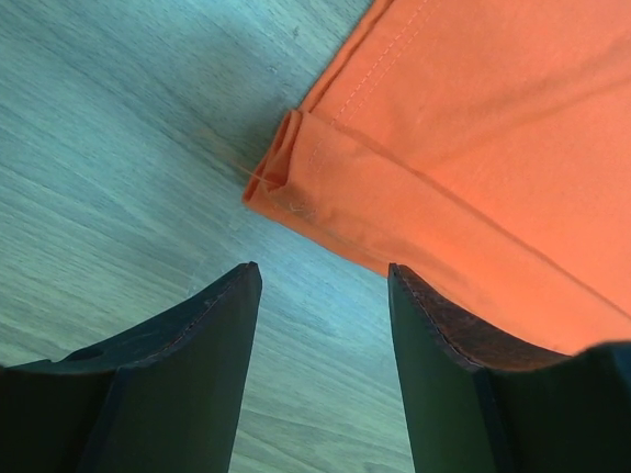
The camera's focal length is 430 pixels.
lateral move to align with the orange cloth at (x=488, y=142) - 82 mm right
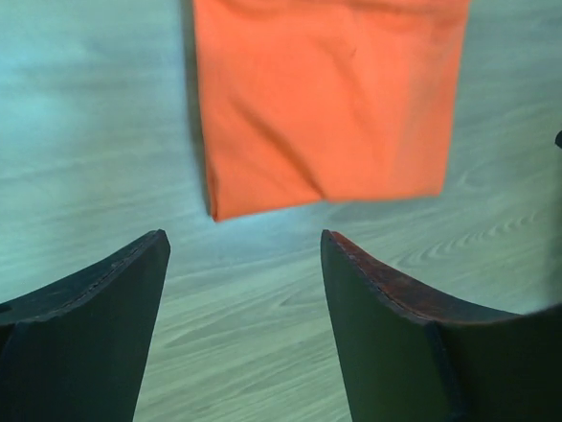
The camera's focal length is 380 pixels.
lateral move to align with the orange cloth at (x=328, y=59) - 56 mm right
